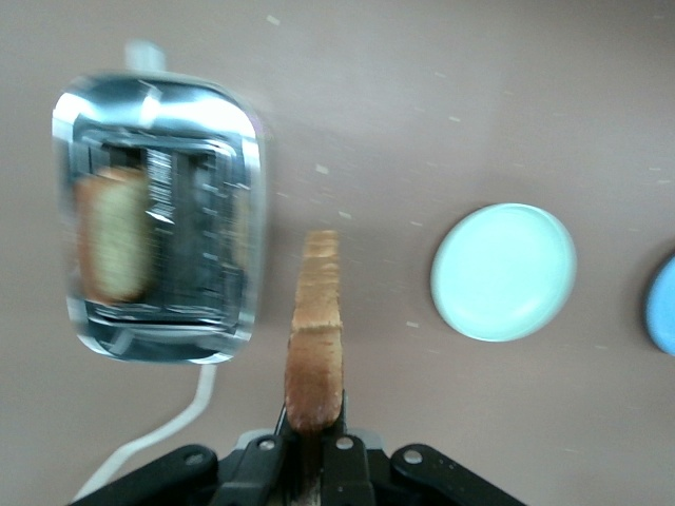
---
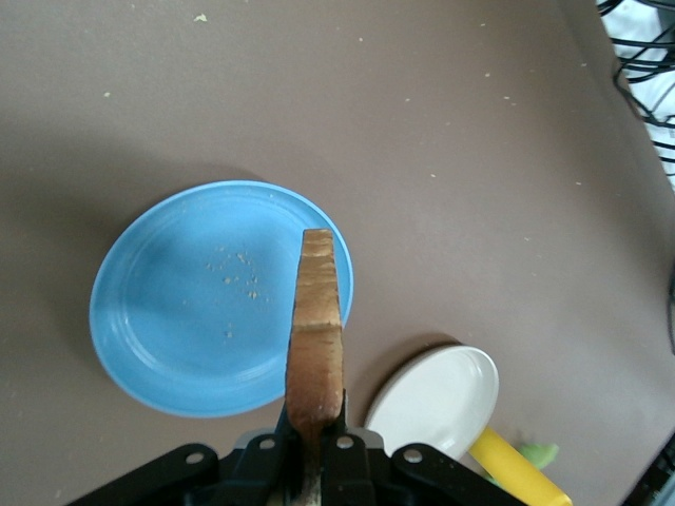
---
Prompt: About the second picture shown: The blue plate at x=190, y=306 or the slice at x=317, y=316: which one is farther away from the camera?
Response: the blue plate

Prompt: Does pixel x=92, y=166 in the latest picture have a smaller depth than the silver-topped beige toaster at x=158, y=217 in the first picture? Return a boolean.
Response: true

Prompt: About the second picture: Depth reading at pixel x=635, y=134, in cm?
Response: 51.4 centimeters

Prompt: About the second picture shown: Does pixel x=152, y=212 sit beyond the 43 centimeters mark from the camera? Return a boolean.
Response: false

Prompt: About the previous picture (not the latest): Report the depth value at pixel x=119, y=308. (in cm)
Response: 34.9 centimeters

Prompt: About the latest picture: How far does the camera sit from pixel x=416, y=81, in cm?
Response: 34.2 centimeters

